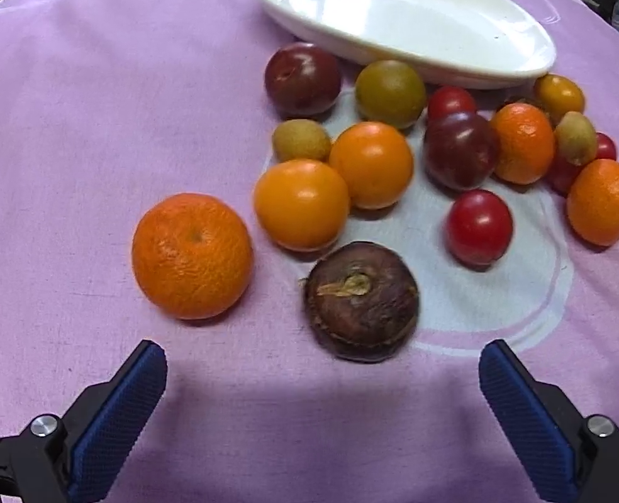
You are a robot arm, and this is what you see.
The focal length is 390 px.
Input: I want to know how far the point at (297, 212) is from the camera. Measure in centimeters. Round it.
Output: 14 centimeters
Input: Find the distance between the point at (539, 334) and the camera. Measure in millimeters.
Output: 142 millimeters
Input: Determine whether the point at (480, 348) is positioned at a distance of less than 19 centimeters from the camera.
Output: yes
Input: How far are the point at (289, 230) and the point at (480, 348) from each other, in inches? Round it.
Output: 3 inches
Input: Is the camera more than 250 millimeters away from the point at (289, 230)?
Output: no
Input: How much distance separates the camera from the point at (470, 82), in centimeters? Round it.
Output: 20 centimeters
